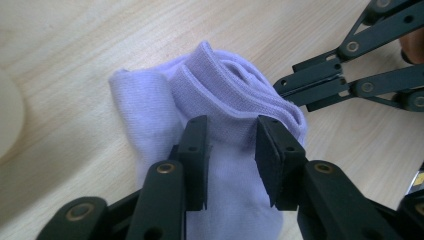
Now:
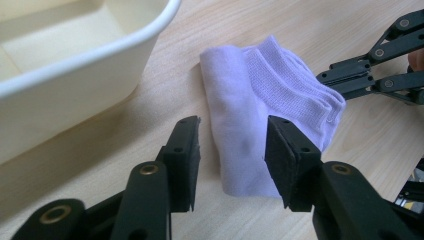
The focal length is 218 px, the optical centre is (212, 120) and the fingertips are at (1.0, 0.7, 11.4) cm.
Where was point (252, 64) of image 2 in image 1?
[179, 86]
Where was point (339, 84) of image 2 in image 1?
[304, 91]
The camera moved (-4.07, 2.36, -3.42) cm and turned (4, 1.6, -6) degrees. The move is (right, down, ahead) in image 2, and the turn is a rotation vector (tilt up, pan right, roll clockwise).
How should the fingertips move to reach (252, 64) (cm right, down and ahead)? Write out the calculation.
Same point in image 1: (179, 86)
Lens distortion: small
With the camera's turn undone = (179, 86) rotated by (-4, -1.6, 6) degrees = (176, 98)
Shift in x = 176 - 252 = -76 px
Pixels from centre = 176 - 212 = -36 px
Depth = (focal length · move right - pixels from centre · move ahead) / shift = (218 · (-4.07) - (-36) · (-3.42)) / (-76) = (-887.26 - 123.12) / (-76) = -1010.38 / (-76) = 13.3 cm
Right of the camera = (x - centre x) · depth / focal length = (252 - 212) · 13.3 / 218 = 2.4 cm
Down from the camera = (y - centre y) · depth / focal length = (64 - 120) · 13.3 / 218 = -3.4 cm
From the fingertips = (right, down, depth) - fingertips = (2.4, -3.4, 13.3) - (1.0, 0.7, 11.4) = (1.4, -4.1, 1.9) cm
Between the fingers? no
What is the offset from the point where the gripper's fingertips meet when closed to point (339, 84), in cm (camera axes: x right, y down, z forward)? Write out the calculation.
Same point in image 1: (304, 91)
Lens distortion: small
With the camera's turn undone = (304, 91) rotated by (-4, -1.6, 6) degrees = (298, 116)
Shift in x = 298 - 339 = -41 px
Pixels from centre = 298 - 212 = 86 px
Depth = (focal length · move right - pixels from centre · move ahead) / shift = (218 · (-4.07) - 86 · (-3.42)) / (-41) = (-887.26 - (-294.12)) / (-41) = -593.14 / (-41) = 14.5 cm
Right of the camera ≈ 8.6 cm
Down from the camera ≈ -2.4 cm
From the fingertips = (right, down, depth) - fingertips = (8.6, -2.4, 14.5) - (1.0, 0.7, 11.4) = (7.6, -3.1, 3.1) cm
Between the fingers? no
